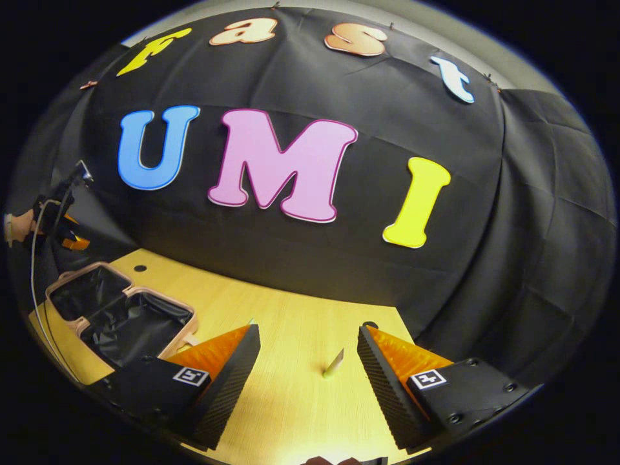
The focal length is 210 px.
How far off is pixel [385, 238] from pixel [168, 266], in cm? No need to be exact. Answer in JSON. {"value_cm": 81}
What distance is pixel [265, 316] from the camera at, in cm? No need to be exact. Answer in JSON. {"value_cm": 56}
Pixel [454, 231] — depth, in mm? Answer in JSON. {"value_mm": 585}
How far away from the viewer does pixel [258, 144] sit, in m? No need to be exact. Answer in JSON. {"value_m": 0.50}
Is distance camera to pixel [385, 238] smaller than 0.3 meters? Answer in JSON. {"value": false}
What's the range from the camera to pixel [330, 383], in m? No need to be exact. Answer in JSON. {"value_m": 0.35}
